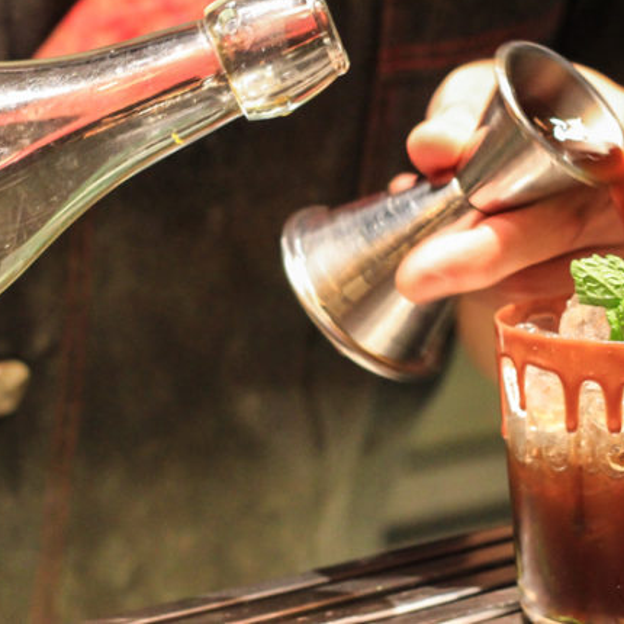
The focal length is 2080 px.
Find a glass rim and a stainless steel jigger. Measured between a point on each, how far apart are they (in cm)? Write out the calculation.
Glass rim: pixel (556, 309), depth ≈ 58.1 cm
Stainless steel jigger: pixel (401, 219), depth ≈ 59.0 cm
Offset in the image plane ≈ 5.0 cm
Depth offset = 59.0 - 58.1 = 0.9 cm
Straight-line distance = sqrt(offset in the image plane^2 + depth offset^2) = sqrt(5.0^2 + 0.9^2) = 5.1 cm
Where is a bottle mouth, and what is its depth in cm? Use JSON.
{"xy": [274, 45], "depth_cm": 55.4}
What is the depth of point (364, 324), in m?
0.60
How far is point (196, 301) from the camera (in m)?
0.75
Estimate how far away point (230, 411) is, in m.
0.77
